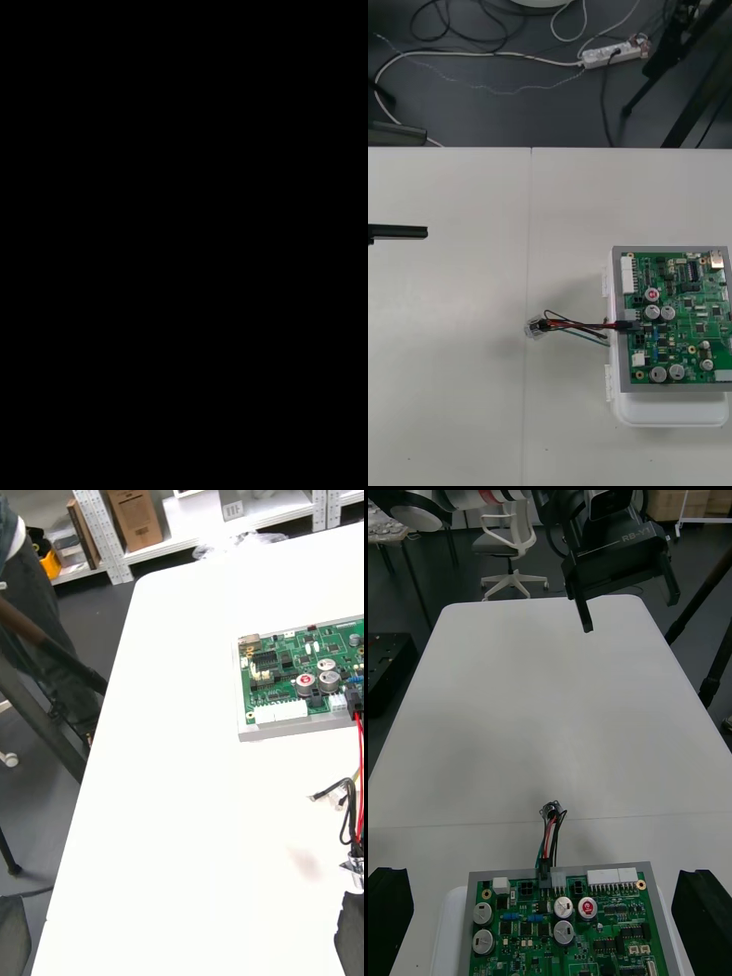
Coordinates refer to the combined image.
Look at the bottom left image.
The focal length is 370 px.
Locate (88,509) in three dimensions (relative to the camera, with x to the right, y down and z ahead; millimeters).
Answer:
(-568, -1367, 2250)

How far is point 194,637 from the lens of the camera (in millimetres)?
770

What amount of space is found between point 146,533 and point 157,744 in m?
2.210

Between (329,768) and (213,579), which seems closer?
(329,768)

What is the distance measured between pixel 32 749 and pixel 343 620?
1.643 metres

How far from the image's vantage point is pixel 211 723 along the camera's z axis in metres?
0.598

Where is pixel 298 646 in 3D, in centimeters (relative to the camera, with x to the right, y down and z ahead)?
(13.7, -10.2, 42.7)

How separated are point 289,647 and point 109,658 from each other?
67.06 inches

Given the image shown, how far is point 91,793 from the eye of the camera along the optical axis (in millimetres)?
568

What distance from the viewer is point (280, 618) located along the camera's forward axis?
0.733 metres

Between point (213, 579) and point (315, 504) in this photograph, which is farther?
point (315, 504)

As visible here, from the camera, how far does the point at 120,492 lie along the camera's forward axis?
7.226 feet

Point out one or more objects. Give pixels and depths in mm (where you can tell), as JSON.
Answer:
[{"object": "wires", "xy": [362, 788]}, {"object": "board", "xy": [325, 674], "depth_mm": 367}]

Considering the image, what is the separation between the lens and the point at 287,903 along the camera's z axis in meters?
0.391

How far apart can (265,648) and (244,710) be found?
0.102 metres

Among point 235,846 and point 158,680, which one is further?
point 158,680

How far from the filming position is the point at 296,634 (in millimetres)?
442

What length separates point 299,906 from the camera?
0.386 m
